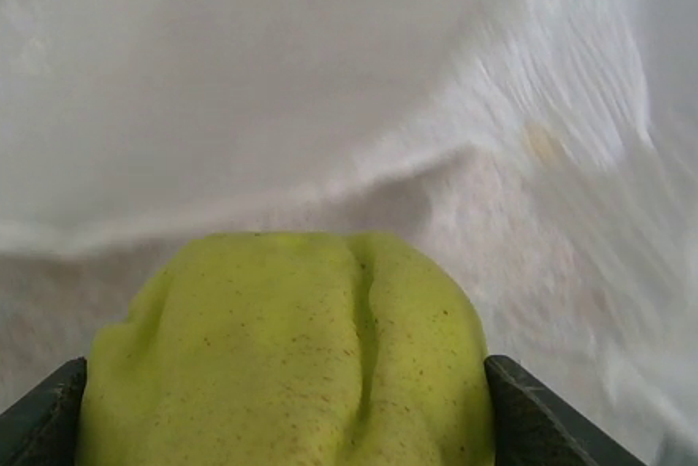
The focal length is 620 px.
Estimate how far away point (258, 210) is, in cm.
18.2
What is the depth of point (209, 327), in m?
0.08
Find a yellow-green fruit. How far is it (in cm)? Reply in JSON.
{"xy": [285, 401], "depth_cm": 7.0}
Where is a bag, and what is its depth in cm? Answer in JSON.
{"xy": [81, 24], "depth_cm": 17.9}
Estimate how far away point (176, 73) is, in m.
0.18
